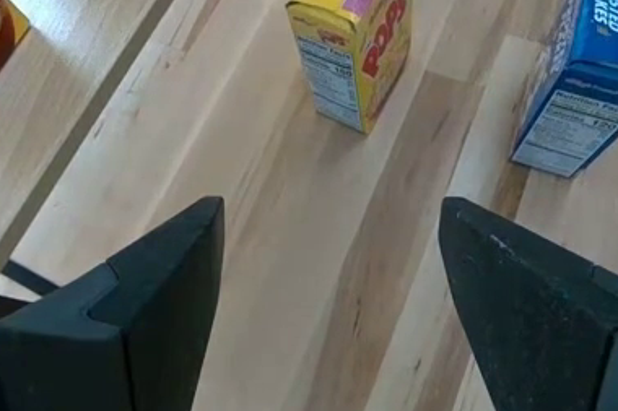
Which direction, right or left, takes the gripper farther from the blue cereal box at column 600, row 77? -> left
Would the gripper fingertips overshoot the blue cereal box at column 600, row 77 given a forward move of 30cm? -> Yes.
